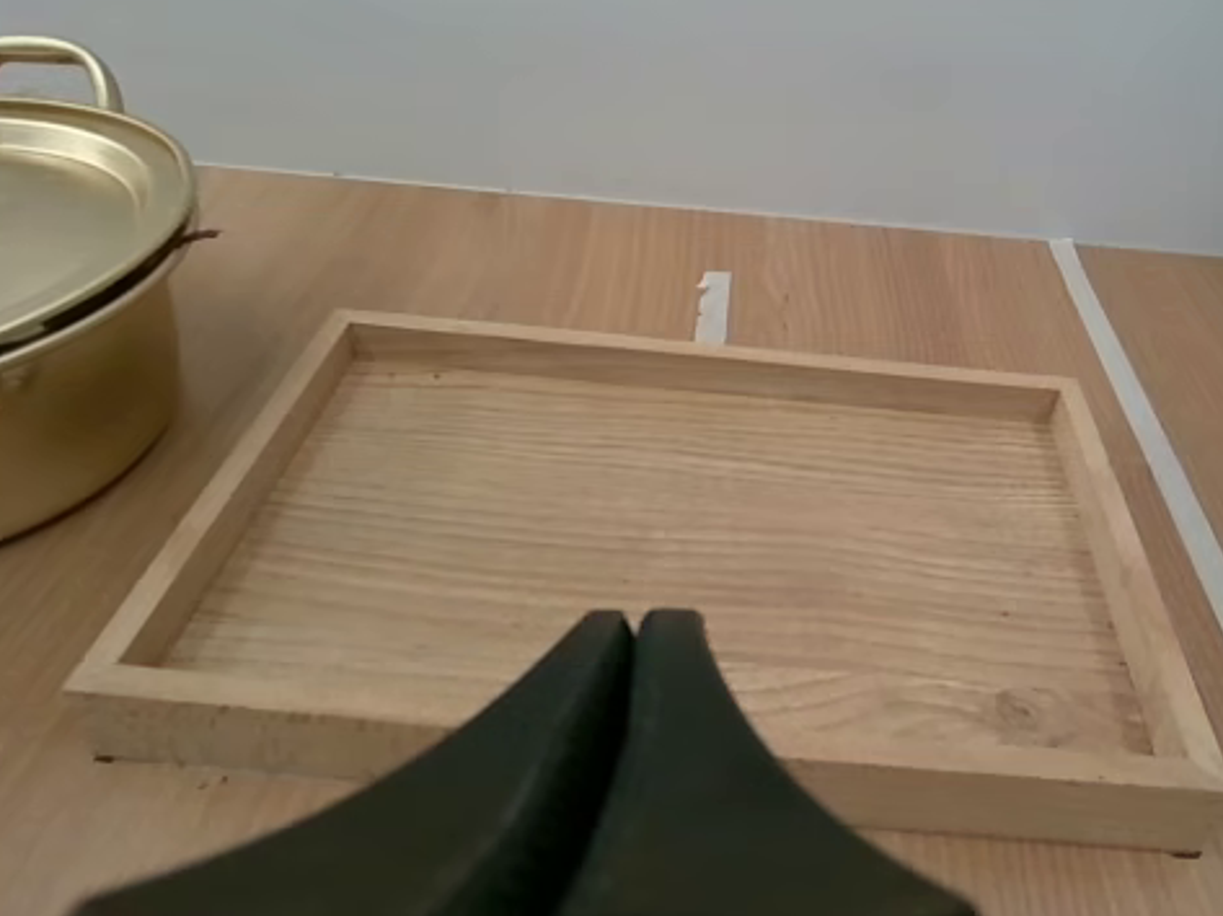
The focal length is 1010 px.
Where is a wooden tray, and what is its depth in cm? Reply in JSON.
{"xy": [699, 366], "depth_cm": 34.6}
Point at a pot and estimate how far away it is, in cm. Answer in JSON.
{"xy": [37, 360], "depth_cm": 25.2}
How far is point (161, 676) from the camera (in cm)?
22.3
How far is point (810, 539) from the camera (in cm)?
29.8
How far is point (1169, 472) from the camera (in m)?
0.352
